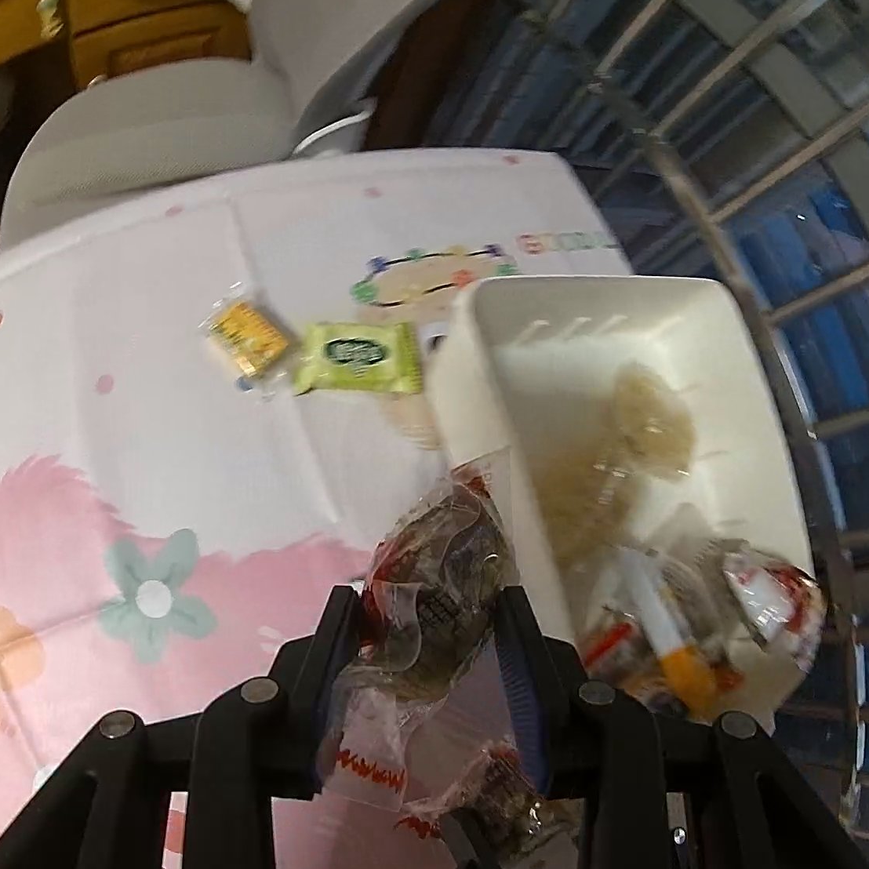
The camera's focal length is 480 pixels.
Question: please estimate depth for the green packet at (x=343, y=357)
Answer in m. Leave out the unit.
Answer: 0.275

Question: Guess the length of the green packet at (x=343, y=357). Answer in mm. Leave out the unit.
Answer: 73

